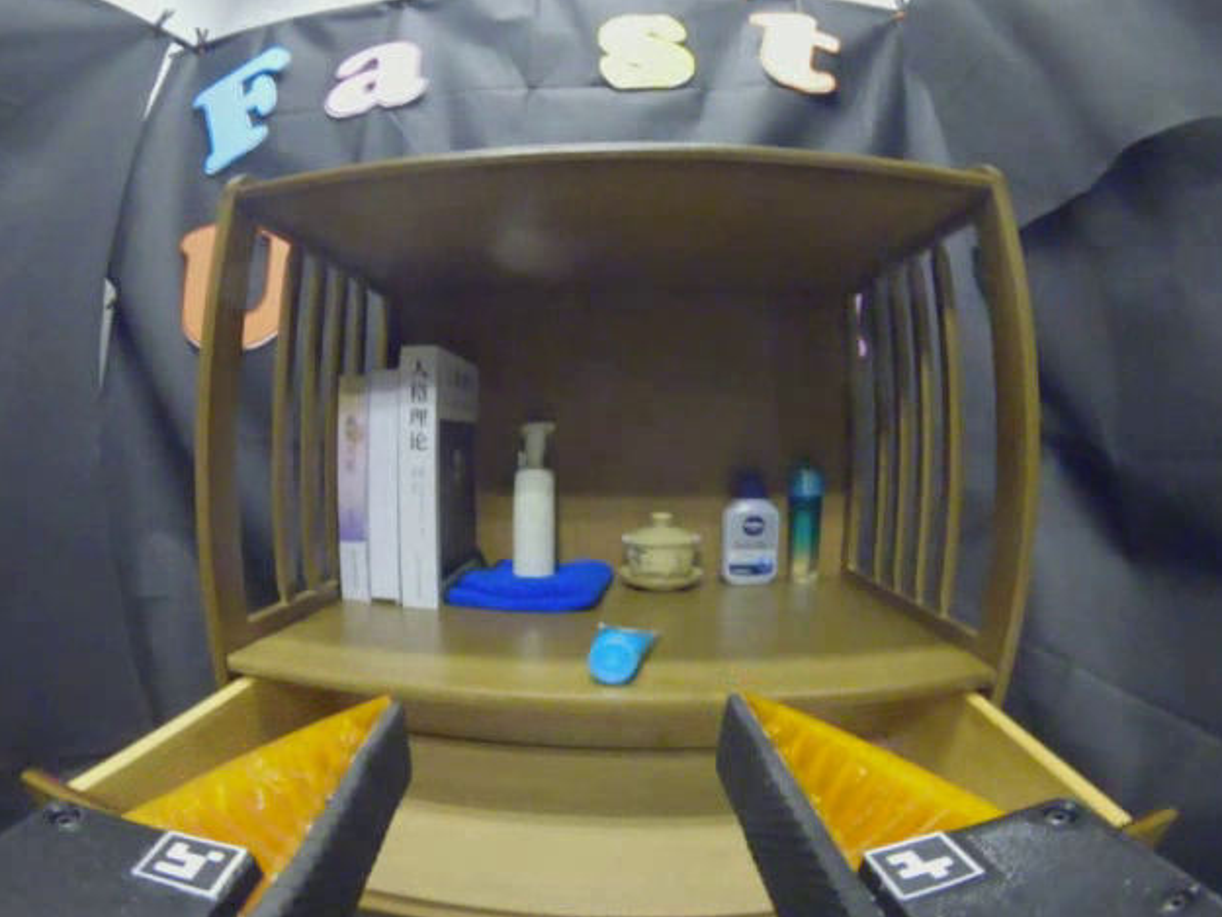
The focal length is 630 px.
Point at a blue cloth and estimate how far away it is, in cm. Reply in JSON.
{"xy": [485, 589], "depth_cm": 56.5}
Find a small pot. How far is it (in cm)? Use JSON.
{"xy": [659, 550], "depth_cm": 62.5}
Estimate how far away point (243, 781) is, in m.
0.09
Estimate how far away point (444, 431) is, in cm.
56.9
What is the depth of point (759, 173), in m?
0.36
